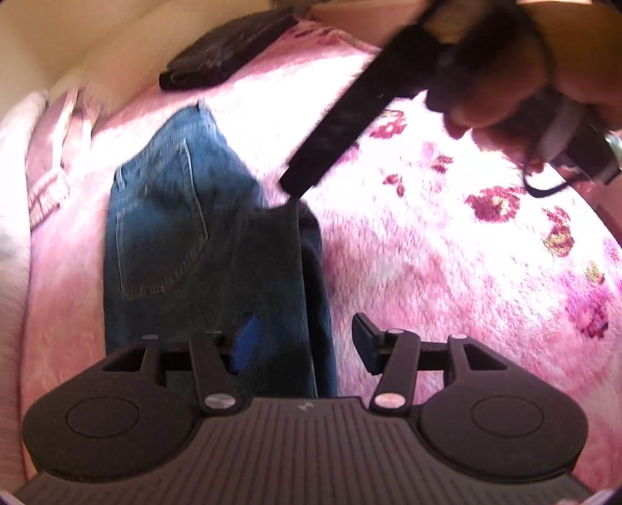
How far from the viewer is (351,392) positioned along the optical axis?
173mm

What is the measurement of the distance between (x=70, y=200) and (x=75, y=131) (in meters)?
0.189

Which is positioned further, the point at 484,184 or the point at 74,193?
the point at 74,193

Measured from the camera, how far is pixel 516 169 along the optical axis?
21.1cm

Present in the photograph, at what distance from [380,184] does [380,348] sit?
0.613ft

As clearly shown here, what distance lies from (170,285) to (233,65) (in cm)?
53.2

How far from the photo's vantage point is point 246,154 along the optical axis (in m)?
0.350

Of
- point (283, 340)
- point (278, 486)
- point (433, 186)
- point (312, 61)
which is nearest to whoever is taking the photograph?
point (278, 486)

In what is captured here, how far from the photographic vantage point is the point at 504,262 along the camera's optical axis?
0.179m

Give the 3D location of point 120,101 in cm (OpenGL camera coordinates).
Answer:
(-66.4, 54.1, -75.8)

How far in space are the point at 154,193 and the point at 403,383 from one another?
1.158ft

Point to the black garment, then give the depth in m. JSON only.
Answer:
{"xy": [225, 49], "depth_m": 0.530}

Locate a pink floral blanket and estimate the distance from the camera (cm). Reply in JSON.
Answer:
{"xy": [428, 251], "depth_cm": 20.6}

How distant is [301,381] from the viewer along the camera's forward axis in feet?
0.534

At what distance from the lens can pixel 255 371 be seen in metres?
0.175

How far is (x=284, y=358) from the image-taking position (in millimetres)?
171

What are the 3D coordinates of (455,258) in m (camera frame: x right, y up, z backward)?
(0.110, -0.003, -0.196)

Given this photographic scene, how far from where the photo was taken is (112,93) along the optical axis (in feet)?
2.353

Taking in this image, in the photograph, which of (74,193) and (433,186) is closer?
(433,186)
